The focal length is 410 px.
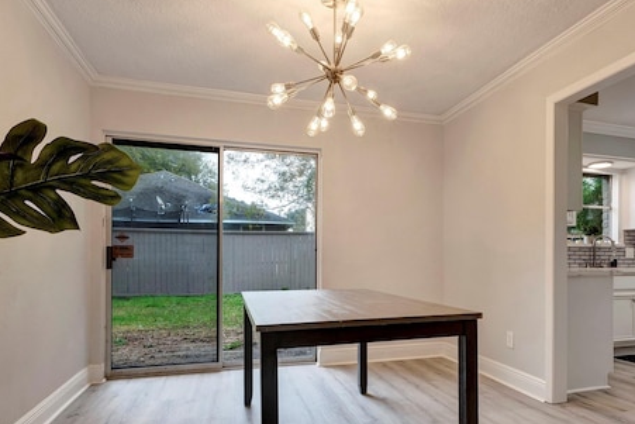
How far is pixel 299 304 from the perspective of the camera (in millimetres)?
1937

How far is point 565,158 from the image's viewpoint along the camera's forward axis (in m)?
2.65

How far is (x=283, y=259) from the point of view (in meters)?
3.80

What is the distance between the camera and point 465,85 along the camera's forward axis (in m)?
3.36

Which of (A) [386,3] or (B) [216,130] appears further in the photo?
(B) [216,130]

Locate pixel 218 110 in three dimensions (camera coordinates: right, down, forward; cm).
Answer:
(-83, -86, 370)

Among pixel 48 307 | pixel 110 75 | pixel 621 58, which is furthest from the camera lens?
pixel 110 75

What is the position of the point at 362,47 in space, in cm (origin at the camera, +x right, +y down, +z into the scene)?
(32, -109, 280)

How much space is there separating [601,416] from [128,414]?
2.93 metres

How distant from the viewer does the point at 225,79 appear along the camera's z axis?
3426mm

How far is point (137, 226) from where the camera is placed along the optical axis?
359cm

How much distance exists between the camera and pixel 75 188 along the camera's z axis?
1.06 m

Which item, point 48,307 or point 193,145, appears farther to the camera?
point 193,145

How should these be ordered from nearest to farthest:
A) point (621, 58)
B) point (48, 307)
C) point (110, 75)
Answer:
point (621, 58), point (48, 307), point (110, 75)

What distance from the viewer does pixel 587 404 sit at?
2431 millimetres

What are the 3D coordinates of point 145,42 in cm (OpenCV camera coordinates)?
(-111, -110, 292)

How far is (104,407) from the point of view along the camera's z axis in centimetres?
270

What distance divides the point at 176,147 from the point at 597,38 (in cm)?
320

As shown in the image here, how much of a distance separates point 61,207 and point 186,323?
274cm

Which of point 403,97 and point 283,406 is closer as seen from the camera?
point 283,406

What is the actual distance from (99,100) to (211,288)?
1.74m

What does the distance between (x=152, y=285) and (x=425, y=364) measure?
2499 millimetres

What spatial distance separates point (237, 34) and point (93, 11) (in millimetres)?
794
